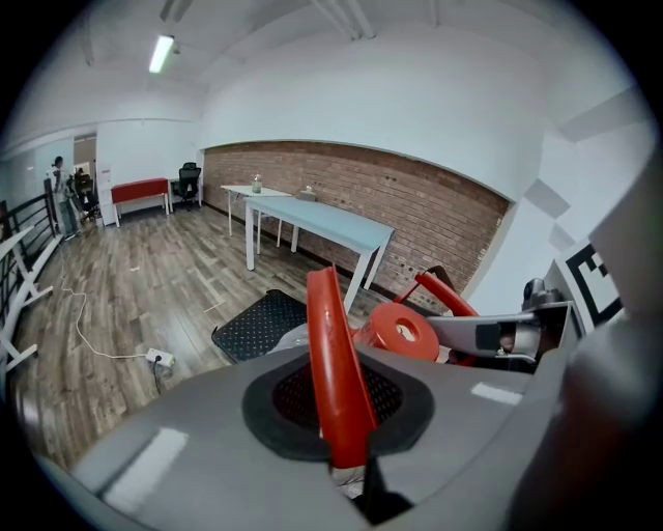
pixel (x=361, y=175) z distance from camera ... 141.0 centimetres
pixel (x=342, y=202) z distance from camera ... 160.1 centimetres
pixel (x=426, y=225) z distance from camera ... 127.5 centimetres
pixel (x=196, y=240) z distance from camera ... 173.7 centimetres
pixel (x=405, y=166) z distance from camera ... 119.1 centimetres
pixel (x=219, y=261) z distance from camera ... 150.4 centimetres
